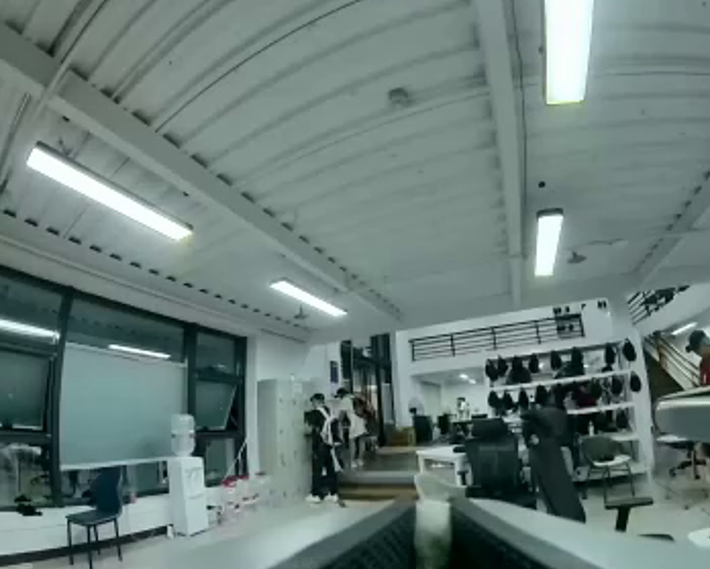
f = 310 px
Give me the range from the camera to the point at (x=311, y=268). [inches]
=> 125 inches or so.
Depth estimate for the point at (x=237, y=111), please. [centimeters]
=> 177 centimeters, roughly.
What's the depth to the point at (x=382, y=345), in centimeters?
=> Somewhere near 649 centimeters.
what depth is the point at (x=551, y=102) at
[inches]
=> I'd say 47 inches.
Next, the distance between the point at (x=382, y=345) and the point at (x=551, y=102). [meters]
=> I'd say 5.74 meters.
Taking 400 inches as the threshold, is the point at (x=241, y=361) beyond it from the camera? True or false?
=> False
